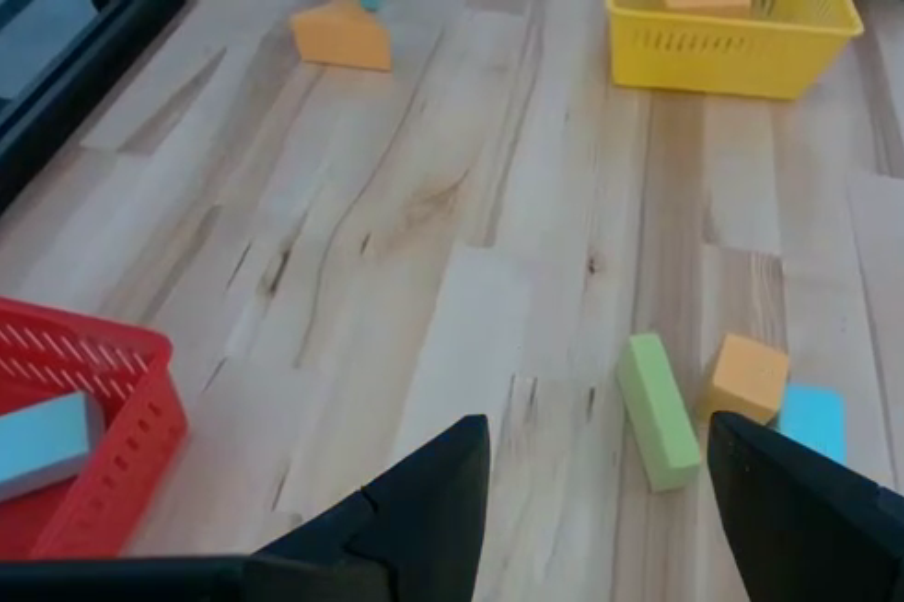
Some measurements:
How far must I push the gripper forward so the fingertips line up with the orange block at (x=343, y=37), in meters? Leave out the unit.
0.307
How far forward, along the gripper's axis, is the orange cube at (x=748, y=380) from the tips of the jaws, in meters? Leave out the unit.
0.131
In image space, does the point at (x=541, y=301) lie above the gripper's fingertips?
yes
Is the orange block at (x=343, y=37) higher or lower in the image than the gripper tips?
higher
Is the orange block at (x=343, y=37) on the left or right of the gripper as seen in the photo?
left
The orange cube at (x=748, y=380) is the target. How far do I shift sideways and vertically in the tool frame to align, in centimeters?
right: 7.5, down: 4.6
